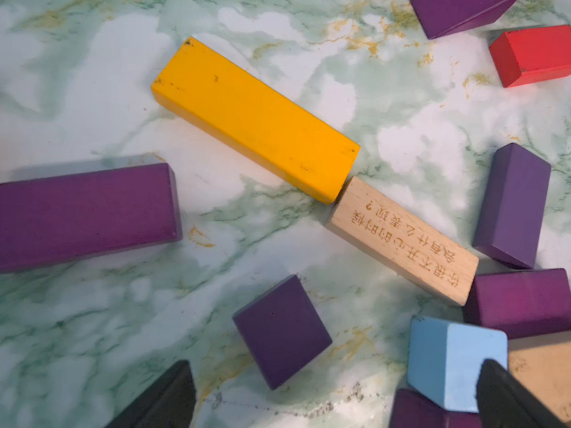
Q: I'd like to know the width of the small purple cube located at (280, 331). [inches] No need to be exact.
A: 1in.
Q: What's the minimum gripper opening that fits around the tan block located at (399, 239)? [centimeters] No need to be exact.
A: 3cm.
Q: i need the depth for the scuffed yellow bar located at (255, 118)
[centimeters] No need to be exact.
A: 14cm.
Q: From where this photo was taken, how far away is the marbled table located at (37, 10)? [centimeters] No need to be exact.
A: 14cm.
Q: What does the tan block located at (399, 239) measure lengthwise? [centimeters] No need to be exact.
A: 8cm.
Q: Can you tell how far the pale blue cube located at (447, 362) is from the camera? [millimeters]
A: 125mm.
